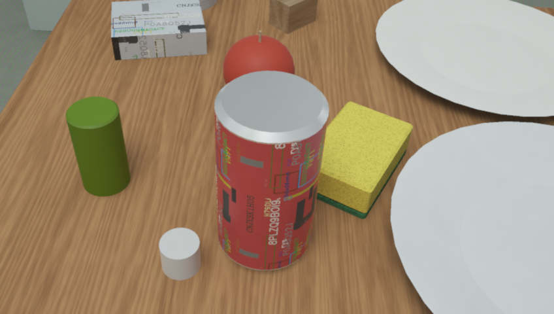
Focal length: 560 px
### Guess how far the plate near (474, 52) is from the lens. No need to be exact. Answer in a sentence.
The distance between the lens and the plate near (474, 52) is 59 cm.

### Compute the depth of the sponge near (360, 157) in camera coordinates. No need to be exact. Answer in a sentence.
In this image, the depth of the sponge near (360, 157) is roughly 42 cm.

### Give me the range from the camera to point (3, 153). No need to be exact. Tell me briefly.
The range from the camera to point (3, 153) is 45 cm.

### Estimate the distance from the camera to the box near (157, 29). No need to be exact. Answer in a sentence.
The camera sees the box near (157, 29) at a depth of 55 cm.

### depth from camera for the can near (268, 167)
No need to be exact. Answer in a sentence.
The distance between the camera and the can near (268, 167) comes out to 31 cm.

